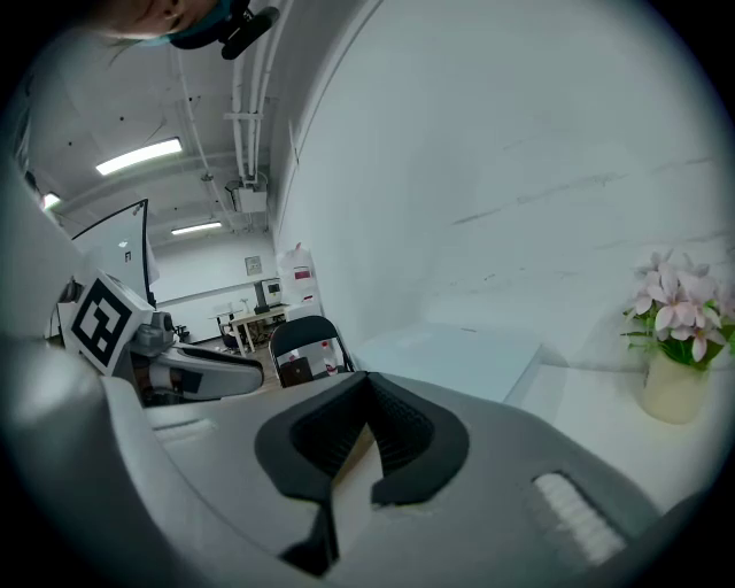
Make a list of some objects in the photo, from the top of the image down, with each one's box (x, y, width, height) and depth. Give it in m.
1. white box: [238, 188, 30, 26], 2.639 m
2. white box: [285, 302, 38, 20], 1.270 m
3. wooden table: [229, 304, 59, 53], 1.936 m
4. black folding chair: [269, 316, 86, 71], 1.021 m
5. plastic bottle: [322, 341, 16, 35], 1.008 m

